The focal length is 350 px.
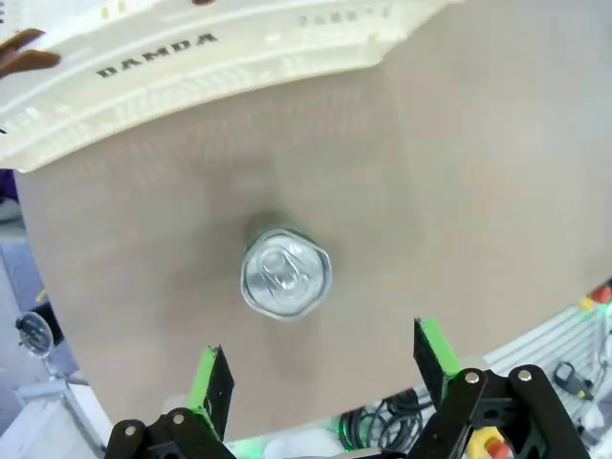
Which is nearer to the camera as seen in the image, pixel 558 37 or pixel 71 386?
pixel 558 37

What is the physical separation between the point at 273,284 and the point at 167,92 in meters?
0.163

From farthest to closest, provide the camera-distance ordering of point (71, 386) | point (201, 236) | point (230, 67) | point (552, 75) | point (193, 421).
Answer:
point (71, 386) → point (552, 75) → point (201, 236) → point (230, 67) → point (193, 421)

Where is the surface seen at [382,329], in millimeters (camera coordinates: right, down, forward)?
(84, 104, 367)

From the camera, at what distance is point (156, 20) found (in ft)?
0.393

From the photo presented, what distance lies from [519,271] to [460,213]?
0.127 m

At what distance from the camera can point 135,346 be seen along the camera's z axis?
32.6 cm

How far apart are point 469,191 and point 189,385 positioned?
378 millimetres

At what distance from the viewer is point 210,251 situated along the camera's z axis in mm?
324

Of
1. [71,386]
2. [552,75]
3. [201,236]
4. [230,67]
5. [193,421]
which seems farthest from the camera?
[71,386]

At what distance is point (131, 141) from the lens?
0.296m

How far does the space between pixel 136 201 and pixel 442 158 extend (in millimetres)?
317

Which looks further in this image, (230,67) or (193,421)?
(230,67)

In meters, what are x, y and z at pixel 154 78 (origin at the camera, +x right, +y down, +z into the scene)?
(-0.097, -0.100, 0.191)

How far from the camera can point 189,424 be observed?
8.9 cm

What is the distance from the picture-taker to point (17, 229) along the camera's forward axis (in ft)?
2.268

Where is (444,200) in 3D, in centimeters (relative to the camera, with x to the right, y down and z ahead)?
(14.9, -3.8, 35.5)

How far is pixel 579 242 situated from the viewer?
40.2 centimetres

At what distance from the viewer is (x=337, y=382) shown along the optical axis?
36.8 centimetres

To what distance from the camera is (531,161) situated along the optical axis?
36.8 centimetres

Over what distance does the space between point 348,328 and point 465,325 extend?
0.151 metres

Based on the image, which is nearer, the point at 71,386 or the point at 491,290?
the point at 491,290

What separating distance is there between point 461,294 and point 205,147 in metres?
0.322
